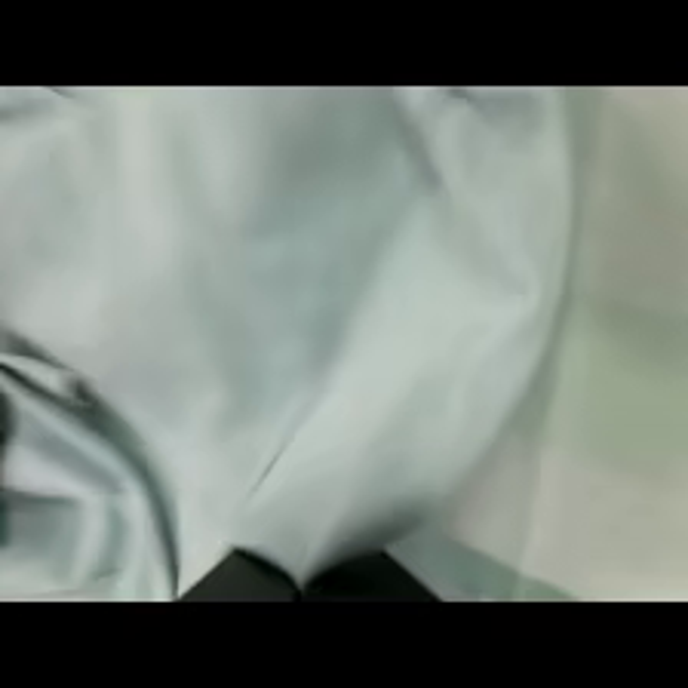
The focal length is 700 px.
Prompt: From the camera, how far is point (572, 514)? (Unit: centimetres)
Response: That's 17.7 centimetres.

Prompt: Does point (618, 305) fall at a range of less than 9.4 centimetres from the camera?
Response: No.

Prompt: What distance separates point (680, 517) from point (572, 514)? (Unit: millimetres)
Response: I'd say 25 millimetres.

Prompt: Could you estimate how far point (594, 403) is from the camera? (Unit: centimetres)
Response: 16.2 centimetres, roughly.

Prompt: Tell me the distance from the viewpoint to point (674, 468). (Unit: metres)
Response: Depth: 0.155 metres.

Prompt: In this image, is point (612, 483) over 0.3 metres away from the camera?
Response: No.

